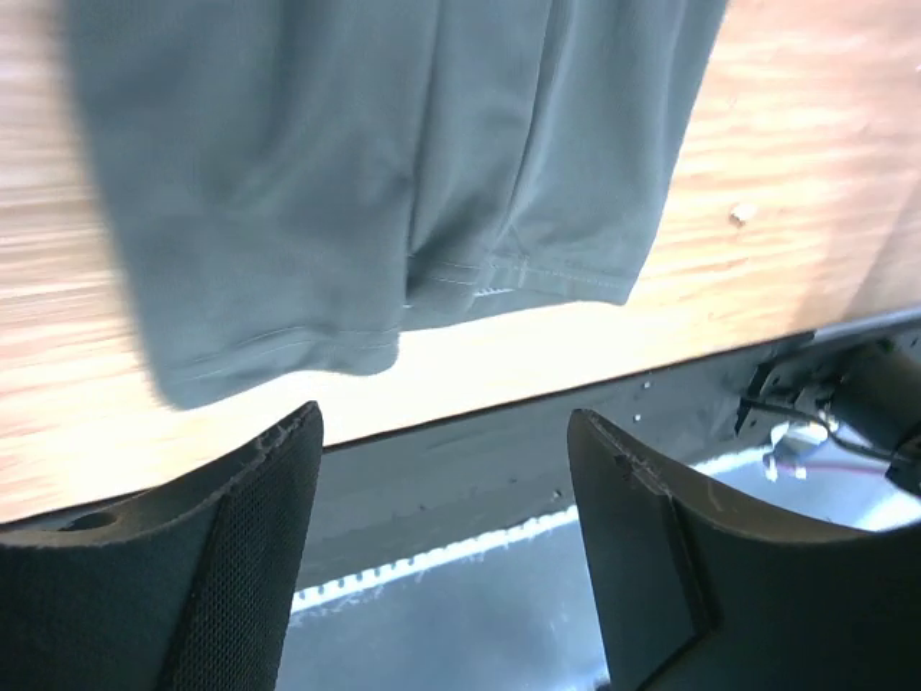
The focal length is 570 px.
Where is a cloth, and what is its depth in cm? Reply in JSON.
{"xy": [324, 172], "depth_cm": 18.8}
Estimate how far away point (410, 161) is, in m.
0.192
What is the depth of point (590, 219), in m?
0.244
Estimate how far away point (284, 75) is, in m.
0.168
